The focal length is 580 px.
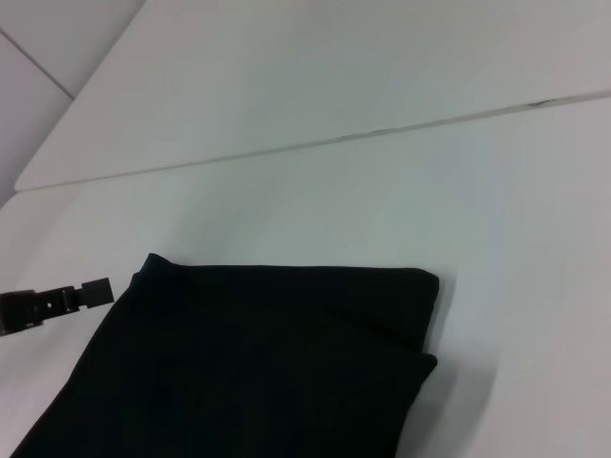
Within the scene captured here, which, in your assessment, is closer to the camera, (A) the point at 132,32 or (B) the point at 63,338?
(B) the point at 63,338

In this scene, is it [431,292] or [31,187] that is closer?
[431,292]

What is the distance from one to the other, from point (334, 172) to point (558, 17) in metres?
0.18

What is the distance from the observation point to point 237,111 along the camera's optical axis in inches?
22.60

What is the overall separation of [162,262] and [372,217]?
0.19 m

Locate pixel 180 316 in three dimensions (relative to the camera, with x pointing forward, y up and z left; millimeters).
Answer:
(409, -60, 92)

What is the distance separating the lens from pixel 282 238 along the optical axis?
16.29 inches

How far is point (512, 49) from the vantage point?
1.318ft

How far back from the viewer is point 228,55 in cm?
67.0

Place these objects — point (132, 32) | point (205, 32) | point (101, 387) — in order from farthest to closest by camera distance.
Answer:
point (132, 32)
point (205, 32)
point (101, 387)

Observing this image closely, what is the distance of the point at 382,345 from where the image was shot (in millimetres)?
298

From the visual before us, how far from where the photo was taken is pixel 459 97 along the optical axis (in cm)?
40.1

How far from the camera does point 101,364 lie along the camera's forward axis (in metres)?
0.42

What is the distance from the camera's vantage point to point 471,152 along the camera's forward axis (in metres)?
0.36

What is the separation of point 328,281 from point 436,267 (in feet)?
0.22

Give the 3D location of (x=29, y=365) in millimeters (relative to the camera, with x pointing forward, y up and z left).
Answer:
(497, -115, 240)

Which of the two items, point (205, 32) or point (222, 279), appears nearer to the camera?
point (222, 279)

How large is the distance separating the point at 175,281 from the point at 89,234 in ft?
0.64

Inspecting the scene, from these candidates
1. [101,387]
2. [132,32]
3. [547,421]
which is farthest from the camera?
[132,32]

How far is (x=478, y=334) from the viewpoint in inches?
11.20

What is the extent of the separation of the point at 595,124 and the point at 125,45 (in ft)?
2.58

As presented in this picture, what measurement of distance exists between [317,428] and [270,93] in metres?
0.36

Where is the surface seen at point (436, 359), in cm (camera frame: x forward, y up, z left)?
(27.8, -6.1, -6.0)
